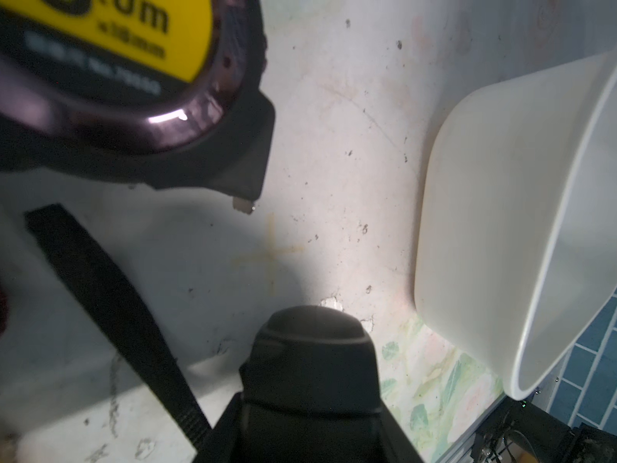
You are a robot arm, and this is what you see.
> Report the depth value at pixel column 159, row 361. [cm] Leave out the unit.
9.1
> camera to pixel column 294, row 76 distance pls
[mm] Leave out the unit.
96
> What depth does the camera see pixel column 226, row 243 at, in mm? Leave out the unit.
96
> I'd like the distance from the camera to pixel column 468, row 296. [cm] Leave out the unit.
12.8
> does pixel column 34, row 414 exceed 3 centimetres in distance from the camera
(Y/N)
Y
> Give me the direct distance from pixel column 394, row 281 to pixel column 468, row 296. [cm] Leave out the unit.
4.1
